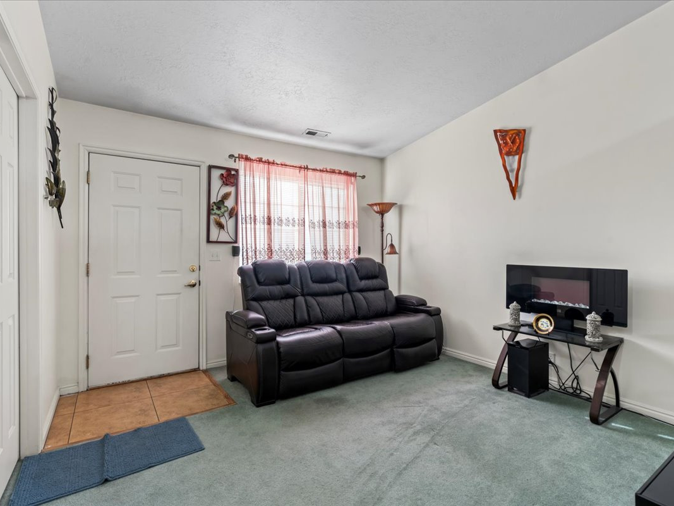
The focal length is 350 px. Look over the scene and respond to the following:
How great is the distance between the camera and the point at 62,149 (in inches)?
119

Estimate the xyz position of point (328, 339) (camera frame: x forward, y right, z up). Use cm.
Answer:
(301, -7, -74)

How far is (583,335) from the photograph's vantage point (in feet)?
8.84

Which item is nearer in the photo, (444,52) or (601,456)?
(601,456)

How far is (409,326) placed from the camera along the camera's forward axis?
3.49m

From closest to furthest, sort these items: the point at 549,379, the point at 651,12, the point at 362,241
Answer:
the point at 651,12 → the point at 549,379 → the point at 362,241

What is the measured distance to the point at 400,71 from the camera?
9.35 ft

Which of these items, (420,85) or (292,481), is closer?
(292,481)

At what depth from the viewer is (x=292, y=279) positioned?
3.69m

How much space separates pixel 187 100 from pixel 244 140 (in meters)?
0.85

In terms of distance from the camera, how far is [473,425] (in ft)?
7.89

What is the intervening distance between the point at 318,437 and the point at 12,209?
2.19m

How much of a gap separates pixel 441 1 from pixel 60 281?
3.59 meters

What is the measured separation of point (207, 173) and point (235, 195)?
353 millimetres

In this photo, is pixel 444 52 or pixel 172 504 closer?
pixel 172 504

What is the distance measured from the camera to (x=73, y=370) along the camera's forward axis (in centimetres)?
306

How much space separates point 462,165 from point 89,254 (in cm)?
375

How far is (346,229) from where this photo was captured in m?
4.57

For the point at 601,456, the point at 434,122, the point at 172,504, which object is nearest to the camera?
the point at 172,504

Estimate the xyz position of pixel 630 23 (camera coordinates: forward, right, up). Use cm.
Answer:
(254, 214, 167)

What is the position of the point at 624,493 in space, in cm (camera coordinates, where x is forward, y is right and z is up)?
(172, 142, -119)

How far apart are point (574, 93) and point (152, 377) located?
4509mm

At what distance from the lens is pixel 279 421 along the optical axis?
97.9 inches
